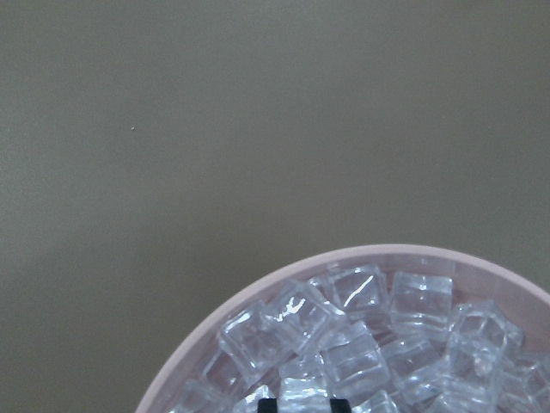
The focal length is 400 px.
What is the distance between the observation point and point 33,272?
8.97 inches

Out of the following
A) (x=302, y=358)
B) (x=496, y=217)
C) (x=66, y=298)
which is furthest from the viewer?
(x=496, y=217)

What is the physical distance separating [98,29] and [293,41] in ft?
0.40

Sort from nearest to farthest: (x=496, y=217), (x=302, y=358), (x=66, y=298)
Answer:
(x=302, y=358) → (x=66, y=298) → (x=496, y=217)

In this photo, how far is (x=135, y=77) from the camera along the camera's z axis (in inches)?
9.68

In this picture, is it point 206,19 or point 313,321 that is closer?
point 313,321

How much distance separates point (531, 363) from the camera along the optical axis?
18.8 centimetres

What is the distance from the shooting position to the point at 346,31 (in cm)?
26.0

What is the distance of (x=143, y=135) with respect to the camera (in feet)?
0.79

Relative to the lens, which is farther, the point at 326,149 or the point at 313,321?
the point at 326,149

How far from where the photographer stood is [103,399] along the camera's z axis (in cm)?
22.3

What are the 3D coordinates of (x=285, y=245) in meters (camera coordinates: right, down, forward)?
(0.006, 0.022, 0.241)

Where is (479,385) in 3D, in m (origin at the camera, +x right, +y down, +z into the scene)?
(0.094, 0.081, 0.184)

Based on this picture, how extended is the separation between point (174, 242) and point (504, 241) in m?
0.20

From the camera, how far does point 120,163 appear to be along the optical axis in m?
0.24

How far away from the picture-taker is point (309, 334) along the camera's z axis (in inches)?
7.62

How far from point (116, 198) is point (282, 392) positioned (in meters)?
0.14

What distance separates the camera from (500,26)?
0.27 meters

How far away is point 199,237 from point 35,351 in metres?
0.11

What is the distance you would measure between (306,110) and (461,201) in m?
0.11

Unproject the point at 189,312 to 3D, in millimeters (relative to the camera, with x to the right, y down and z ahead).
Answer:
(-50, 60, 232)

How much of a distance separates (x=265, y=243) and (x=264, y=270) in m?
0.02
